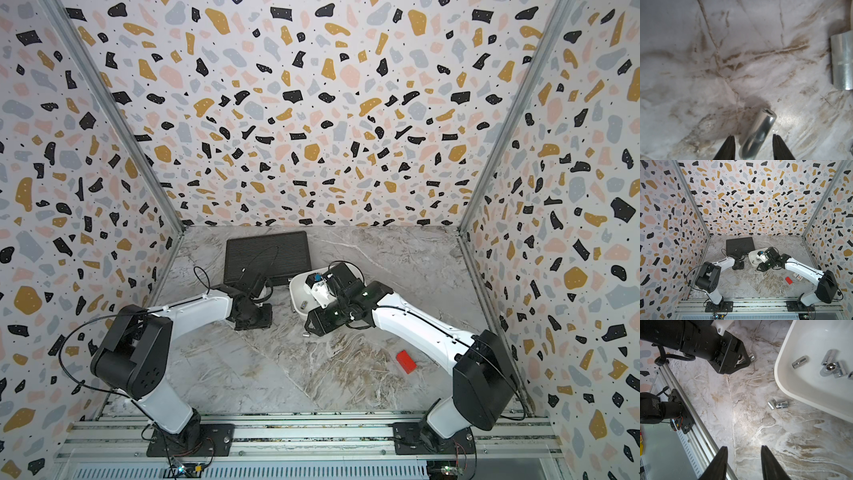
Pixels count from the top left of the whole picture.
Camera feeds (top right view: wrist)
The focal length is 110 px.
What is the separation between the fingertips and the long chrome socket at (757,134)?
0.7 centimeters.
